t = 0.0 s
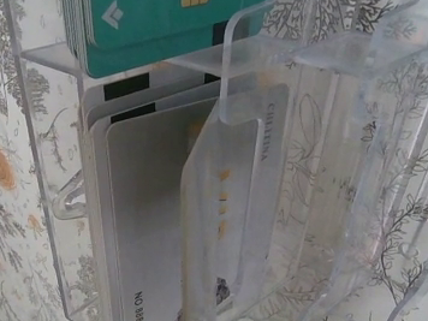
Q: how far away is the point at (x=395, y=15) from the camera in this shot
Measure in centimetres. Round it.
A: It's 15 centimeters away.
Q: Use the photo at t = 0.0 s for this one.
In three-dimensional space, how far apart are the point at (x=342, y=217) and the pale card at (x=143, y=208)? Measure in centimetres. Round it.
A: Straight line: 10 centimeters.
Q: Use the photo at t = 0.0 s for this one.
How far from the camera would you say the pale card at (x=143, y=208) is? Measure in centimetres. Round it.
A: Approximately 13 centimeters.
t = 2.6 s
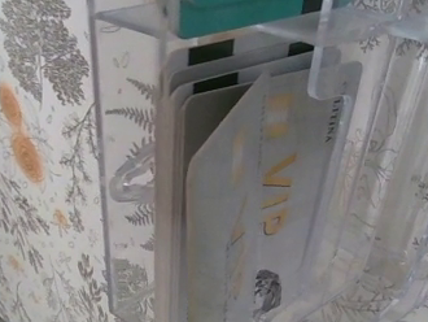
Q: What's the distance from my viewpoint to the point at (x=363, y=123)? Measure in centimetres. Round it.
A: I'd estimate 19 centimeters.
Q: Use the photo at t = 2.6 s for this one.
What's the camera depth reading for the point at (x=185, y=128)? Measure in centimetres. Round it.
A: Somewhere near 11 centimeters.
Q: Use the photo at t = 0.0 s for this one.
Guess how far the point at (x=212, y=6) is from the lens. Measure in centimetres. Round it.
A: Somewhere near 11 centimeters.
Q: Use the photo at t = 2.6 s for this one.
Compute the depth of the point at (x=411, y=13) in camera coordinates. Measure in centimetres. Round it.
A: It's roughly 17 centimeters from the lens.
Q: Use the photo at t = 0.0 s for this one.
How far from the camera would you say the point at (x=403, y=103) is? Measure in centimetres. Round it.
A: 16 centimeters from the camera.
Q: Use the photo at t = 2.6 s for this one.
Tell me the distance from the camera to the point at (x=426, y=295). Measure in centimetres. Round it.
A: 20 centimeters.
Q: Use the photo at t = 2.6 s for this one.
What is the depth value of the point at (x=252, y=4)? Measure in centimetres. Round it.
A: Somewhere near 11 centimeters.
